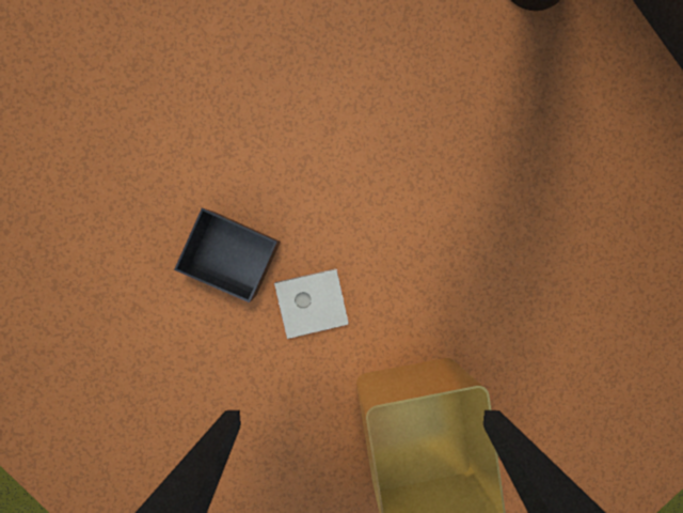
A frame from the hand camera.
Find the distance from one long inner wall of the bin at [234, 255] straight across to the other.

Approx. 0.064 meters.

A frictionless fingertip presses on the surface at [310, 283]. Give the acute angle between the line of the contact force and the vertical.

Approx. 0 degrees.

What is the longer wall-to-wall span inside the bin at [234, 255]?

Approx. 0.077 meters.

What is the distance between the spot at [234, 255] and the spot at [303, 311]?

Approx. 0.099 meters.

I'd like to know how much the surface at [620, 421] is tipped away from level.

Approx. 0 degrees.

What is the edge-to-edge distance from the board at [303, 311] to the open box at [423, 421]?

Approx. 0.065 meters.

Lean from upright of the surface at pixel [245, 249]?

Approx. 90 degrees.

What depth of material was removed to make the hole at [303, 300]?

Approx. 0.010 meters.

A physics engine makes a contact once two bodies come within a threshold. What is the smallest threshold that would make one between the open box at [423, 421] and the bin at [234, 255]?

Approx. 0.151 meters.

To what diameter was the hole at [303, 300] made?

Approx. 0.018 meters.

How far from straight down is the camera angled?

Approx. 5 degrees.

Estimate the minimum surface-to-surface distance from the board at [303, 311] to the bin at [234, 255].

Approx. 0.014 meters.

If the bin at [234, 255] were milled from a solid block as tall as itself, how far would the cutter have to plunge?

Approx. 0.037 meters.

